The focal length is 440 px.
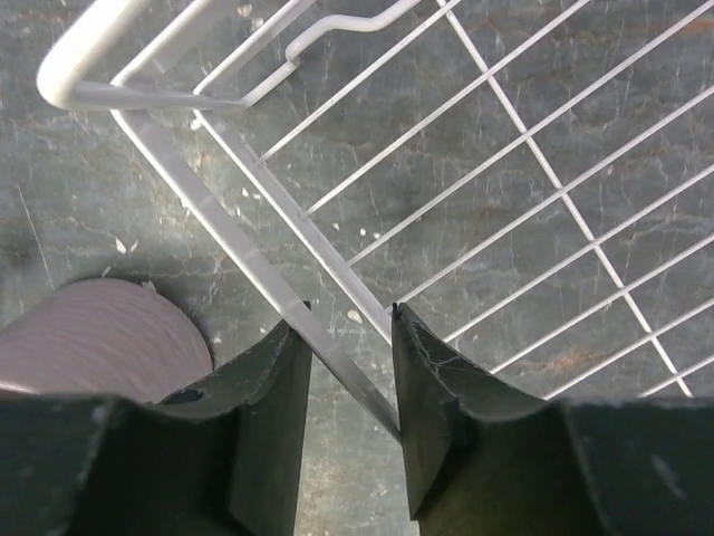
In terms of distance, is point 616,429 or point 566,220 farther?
point 566,220

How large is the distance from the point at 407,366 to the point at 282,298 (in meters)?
0.037

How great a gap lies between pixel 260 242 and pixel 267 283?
11.2 cm

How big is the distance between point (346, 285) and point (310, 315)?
100mm

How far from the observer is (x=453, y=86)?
0.196 metres

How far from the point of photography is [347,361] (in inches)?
4.96

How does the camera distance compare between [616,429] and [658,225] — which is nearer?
[616,429]

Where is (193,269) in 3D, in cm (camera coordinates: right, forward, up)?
(-8.5, 22.7, 0.0)

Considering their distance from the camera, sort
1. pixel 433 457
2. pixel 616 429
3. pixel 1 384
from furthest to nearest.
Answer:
pixel 1 384 > pixel 433 457 > pixel 616 429

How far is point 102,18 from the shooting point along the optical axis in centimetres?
6.6

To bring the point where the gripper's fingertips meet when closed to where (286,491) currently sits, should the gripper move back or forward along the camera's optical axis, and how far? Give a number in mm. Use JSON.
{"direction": "back", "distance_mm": 61}

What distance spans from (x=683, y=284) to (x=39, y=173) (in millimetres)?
331

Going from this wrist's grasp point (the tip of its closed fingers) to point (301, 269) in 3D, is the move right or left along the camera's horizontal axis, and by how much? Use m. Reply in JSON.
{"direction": "left", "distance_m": 0.027}

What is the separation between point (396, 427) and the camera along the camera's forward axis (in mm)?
131

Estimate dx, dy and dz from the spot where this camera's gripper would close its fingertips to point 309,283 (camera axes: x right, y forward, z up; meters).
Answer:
(-0.023, 0.079, 0.010)

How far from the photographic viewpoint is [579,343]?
0.782ft

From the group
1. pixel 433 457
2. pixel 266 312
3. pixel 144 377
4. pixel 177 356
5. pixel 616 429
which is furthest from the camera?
pixel 266 312

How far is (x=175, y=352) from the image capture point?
0.692ft

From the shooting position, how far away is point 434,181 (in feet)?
0.689

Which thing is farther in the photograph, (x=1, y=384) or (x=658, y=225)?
(x=658, y=225)

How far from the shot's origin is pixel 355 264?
0.736 feet

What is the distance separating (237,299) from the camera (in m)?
0.232

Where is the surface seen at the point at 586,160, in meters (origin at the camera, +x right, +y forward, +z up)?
(0.109, 0.206, 0.052)

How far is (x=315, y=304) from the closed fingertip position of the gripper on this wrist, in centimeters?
8.6

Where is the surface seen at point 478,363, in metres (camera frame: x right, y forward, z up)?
(0.068, 0.243, -0.053)

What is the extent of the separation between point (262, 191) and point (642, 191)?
184mm

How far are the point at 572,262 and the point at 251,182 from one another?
167 mm
